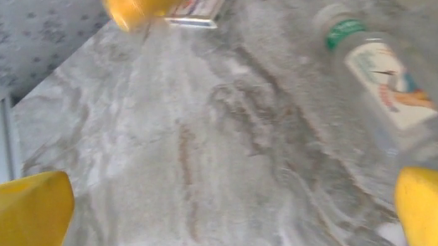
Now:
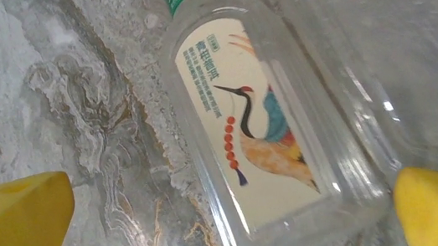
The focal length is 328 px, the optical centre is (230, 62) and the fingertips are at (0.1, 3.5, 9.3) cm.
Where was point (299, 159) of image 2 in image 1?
[426, 99]
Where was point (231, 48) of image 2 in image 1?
[380, 55]
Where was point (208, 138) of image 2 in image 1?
[371, 94]
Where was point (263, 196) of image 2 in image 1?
[407, 115]
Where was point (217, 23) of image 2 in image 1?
[369, 44]
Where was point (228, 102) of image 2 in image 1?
[381, 78]
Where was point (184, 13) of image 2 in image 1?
[347, 42]
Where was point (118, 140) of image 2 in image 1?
[283, 128]
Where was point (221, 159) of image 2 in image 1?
[380, 102]
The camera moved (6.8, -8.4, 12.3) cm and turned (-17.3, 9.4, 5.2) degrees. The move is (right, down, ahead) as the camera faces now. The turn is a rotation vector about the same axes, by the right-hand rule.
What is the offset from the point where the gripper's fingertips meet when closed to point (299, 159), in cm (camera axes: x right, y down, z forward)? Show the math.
Same point in image 1: (426, 99)
Lens distortion: small
Corrected for the turn = (426, 99) rotated by (17.3, -9.4, -5.2) degrees = (360, -15)
Parallax in y = -15 − 159 = -174 px
Pixels from centre = -15 − 62 = -77 px
Depth = (focal length × move down − pixels from centre × move ahead) ÷ parallax = (328 × (-8.4) − (-77) × 12.3) ÷ (-174) = (-2755.2 − (-947.1)) ÷ (-174) = -1808.1 ÷ (-174) = 10.4 cm
Right of the camera = (x − centre x) × depth ÷ focal length = (299 − 230) × 10.4 ÷ 328 = 2.2 cm
Down from the camera = (y − centre y) × depth ÷ focal length = (159 − 62) × 10.4 ÷ 328 = 3.1 cm
From the fingertips = (right, down, depth) − fingertips = (2.2, 3.1, 10.4) − (0.1, 3.5, 9.3) = (2.1, -0.4, 1.1) cm
Is that point where the fingertips would close? maybe
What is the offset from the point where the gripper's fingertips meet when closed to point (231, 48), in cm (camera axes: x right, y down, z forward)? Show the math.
Same point in image 1: (380, 55)
Lens distortion: small
Corrected for the turn = (380, 55) rotated by (17.3, -9.4, -5.2) degrees = (320, -56)
Parallax in y = -56 − 48 = -104 px
Pixels from centre = -56 − 62 = -118 px
Depth = (focal length × move down − pixels from centre × move ahead) ÷ parallax = (328 × (-8.4) − (-118) × 12.3) ÷ (-104) = (-2755.2 − (-1451.4)) ÷ (-104) = -1303.8 ÷ (-104) = 12.5 cm
Right of the camera = (x − centre x) × depth ÷ focal length = (231 − 230) × 12.5 ÷ 328 = 0.0 cm
Down from the camera = (y − centre y) × depth ÷ focal length = (48 − 62) × 12.5 ÷ 328 = -0.5 cm
From the fingertips = (right, down, depth) − fingertips = (0.0, -0.5, 12.5) − (0.1, 3.5, 9.3) = (-0.1, -4.0, 3.2) cm
Is that point where the fingertips would close? no
